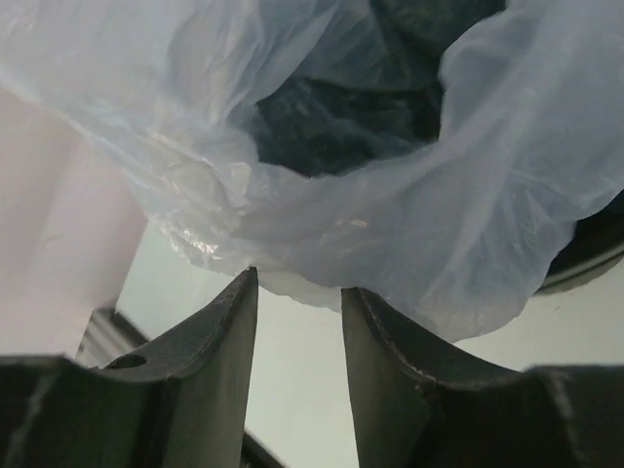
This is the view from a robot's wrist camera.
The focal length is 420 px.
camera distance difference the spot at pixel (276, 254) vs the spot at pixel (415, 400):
8.4 cm
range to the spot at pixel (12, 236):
63.5 cm
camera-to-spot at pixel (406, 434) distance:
6.2 cm
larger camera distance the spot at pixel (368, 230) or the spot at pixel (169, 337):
the spot at pixel (368, 230)
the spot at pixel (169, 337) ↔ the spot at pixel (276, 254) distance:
5.8 cm
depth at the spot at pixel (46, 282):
69.5 cm
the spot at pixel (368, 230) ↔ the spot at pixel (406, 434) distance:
8.1 cm
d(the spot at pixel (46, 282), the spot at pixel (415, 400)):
79.1 cm
